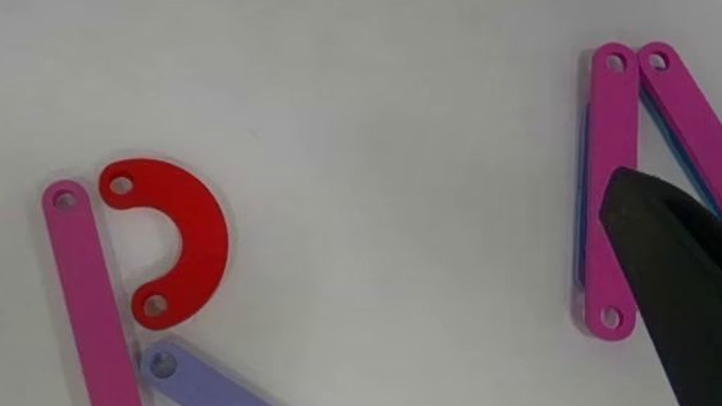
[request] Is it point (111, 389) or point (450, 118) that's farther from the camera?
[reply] Point (450, 118)
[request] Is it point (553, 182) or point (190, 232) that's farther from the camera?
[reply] Point (553, 182)
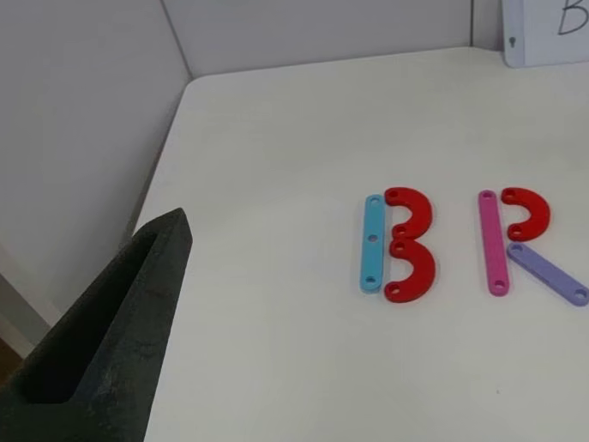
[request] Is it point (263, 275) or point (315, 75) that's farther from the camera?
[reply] Point (315, 75)
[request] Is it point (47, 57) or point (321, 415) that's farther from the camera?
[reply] Point (47, 57)
